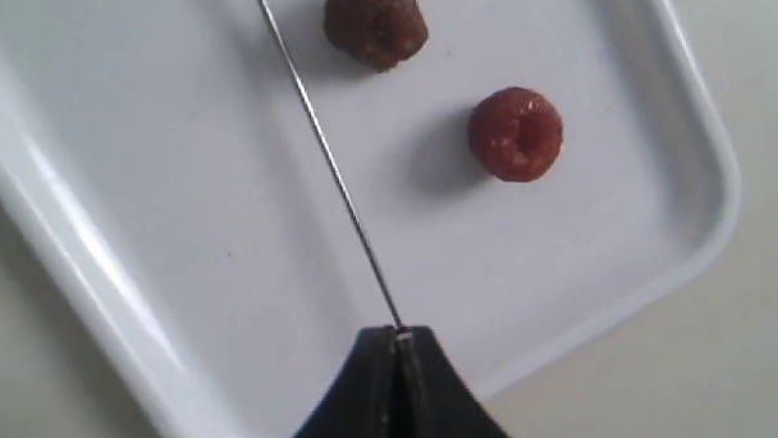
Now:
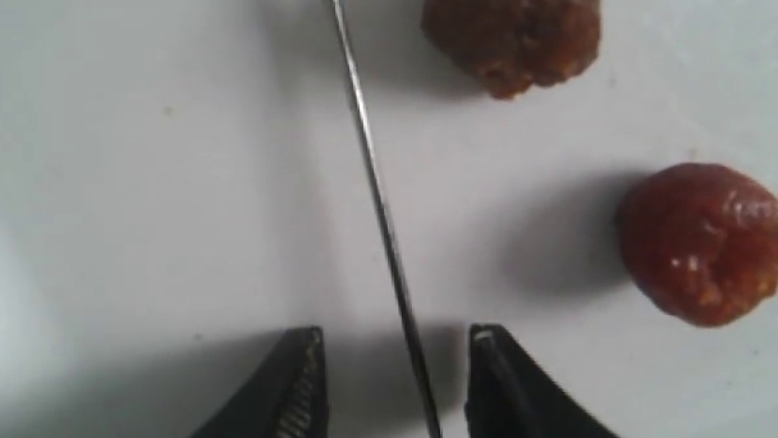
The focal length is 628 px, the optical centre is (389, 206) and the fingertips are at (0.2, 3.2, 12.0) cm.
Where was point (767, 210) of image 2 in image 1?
[537, 102]
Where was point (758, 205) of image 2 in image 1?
[531, 101]
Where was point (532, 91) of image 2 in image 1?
[399, 64]
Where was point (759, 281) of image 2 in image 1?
[550, 148]
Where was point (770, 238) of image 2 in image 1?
[545, 119]
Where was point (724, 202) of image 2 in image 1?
[514, 103]
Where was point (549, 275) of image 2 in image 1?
[436, 180]
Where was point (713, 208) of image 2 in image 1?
[509, 108]
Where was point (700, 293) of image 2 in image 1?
[512, 158]
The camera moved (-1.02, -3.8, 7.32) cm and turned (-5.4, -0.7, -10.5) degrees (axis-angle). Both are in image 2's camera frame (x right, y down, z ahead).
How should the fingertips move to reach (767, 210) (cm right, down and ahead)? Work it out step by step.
Same point in image 1: (537, 102)
Lens distortion: small
Without the rotation = (537, 102) rotated by (5.4, 0.7, 10.5) degrees = (570, 70)
Shift in x = 570 - 767 = -197 px
Pixels from centre = 570 - 389 = 181 px
Depth = (focal length * move right - pixels from centre * move ahead) / shift = (628 * (-1.02) - 181 * 7.32) / (-197) = (-640.56 - 1324.92) / (-197) = -1965.48 / (-197) = 10.0 cm
Right of the camera = (x - centre x) * depth / focal length = (767 - 389) * 10.0 / 628 = 6.0 cm
Down from the camera = (y - centre y) * depth / focal length = (210 - 206) * 10.0 / 628 = 0.1 cm
From the fingertips = (right, down, depth) - fingertips = (6.0, 0.1, 10.0) - (0.2, 3.2, 12.0) = (5.8, -3.1, -2.0) cm
If I closed now, would that point be between the fingertips? no
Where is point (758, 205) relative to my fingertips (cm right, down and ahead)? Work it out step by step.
Same point in image 1: (531, 101)
Lens distortion: small
Without the rotation = (531, 101) rotated by (5.4, 0.7, 10.5) degrees = (564, 68)
Shift in x = 564 - 758 = -194 px
Pixels from centre = 564 - 389 = 175 px
Depth = (focal length * move right - pixels from centre * move ahead) / shift = (628 * (-1.02) - 175 * 7.32) / (-194) = (-640.56 - 1281) / (-194) = -1921.56 / (-194) = 9.9 cm
Right of the camera = (x - centre x) * depth / focal length = (758 - 389) * 9.9 / 628 = 5.8 cm
Down from the camera = (y - centre y) * depth / focal length = (205 - 206) * 9.9 / 628 = 0.0 cm
From the fingertips = (right, down, depth) - fingertips = (5.8, 0.0, 9.9) - (0.2, 3.2, 12.0) = (5.6, -3.2, -2.1) cm
If I closed now, would that point be between the fingertips? no
